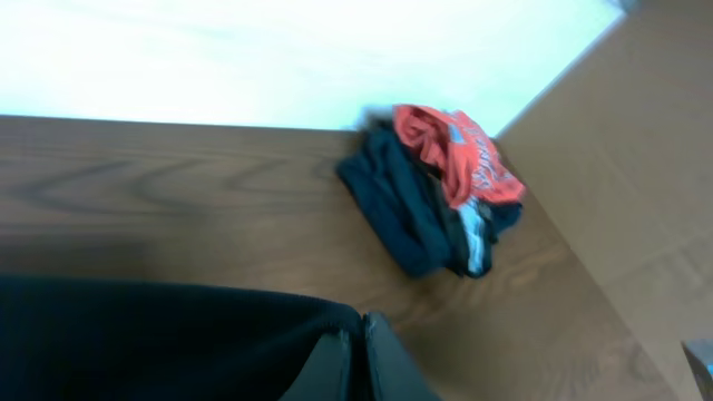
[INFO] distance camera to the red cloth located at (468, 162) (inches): 20.7
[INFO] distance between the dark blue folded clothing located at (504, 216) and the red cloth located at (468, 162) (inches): 6.3
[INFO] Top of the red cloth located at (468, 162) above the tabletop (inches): 6.1
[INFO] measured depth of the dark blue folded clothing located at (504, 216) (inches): 24.6
